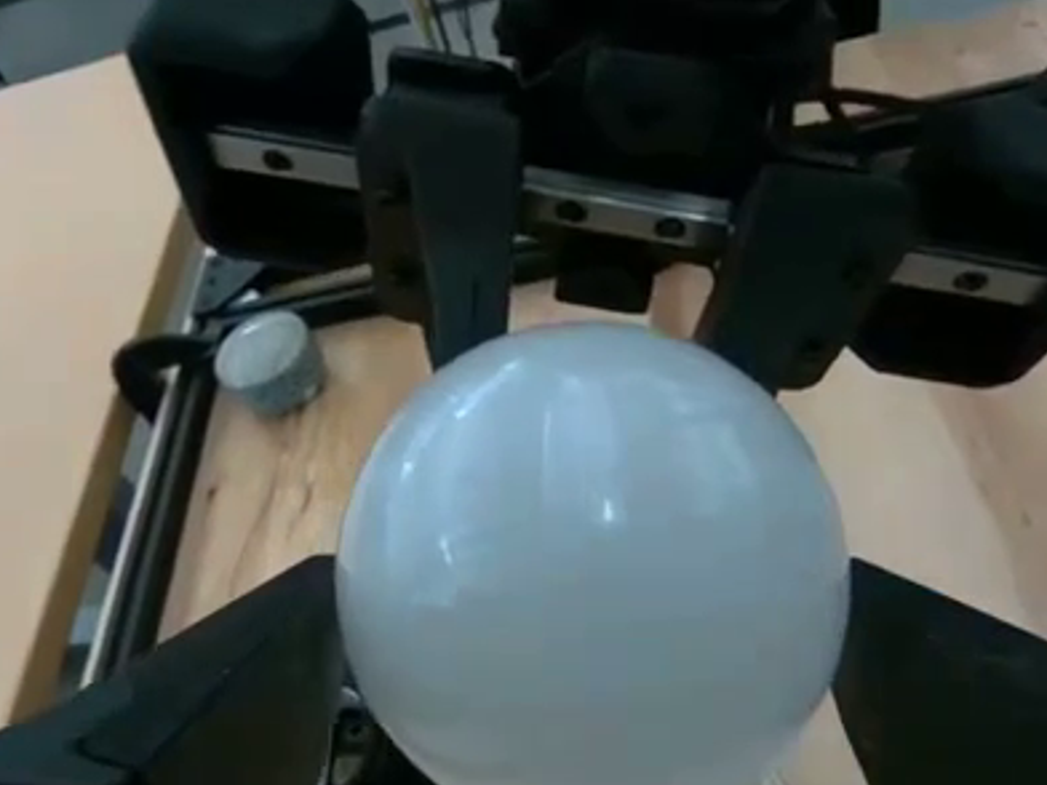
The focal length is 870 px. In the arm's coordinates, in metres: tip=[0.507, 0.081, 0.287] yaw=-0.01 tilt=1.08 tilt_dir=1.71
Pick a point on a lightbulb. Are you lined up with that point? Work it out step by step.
Lightbulb: pixel (578, 489)
Going straight down, the gripper lands at: (587, 594)
Gap right in the image ≈ 0.004 m
Gap up in the image ≈ -0.003 m
Image right, in the arm's axes = (cos(yaw), sin(yaw)) = (cos(-0.01), sin(-0.01)) = (1.000, -0.010)
Image up, in the arm's axes = (-sin(yaw), cos(yaw)) = (0.010, 1.000)
Move = gap right * image right + gap up * image up = 0.004 * (1.000, -0.010) + (-0.003) * (0.010, 1.000) = (0.004, -0.003) m
Goal = tip + move = (0.507, 0.081) + (0.004, -0.003) = (0.511, 0.078) m
Length of the move = sqrt(0.004^2 + (-0.003)^2) = 0.005 m
Lined up (within 0.02 m)? 0.005 < 0.02, so yes
